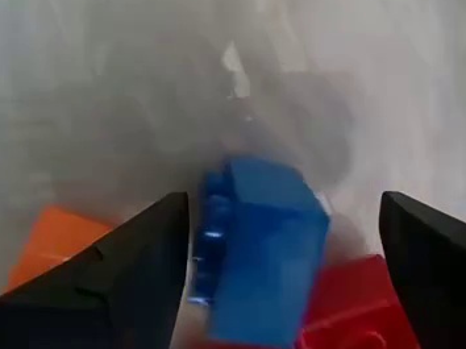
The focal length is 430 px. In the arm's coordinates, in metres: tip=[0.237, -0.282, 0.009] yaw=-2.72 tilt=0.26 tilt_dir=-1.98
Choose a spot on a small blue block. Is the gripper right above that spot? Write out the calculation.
Small blue block: pixel (263, 217)
Going straight down, the gripper lands at: (281, 216)
Error right in the image ≈ -0.009 m
Error up in the image ≈ 0.006 m
Image right, in the arm's axes = (cos(yaw), sin(yaw)) = (cos(-2.72), sin(-2.72)) = (-0.912, -0.409)
Image up, in the arm's axes = (-sin(yaw), cos(yaw)) = (0.409, -0.912)
Move = error right × image right + error up × image up = -0.009 × (-0.912, -0.409) + 0.006 × (0.409, -0.912) = (0.011, -0.002) m
New position = tip + move = (0.237, -0.282) + (0.011, -0.002) = (0.248, -0.284) m
Length of the move = √(0.011² + (-0.002)²) = 0.011 m
Lined up (within 0.02 m)? 0.011 < 0.02, so yes
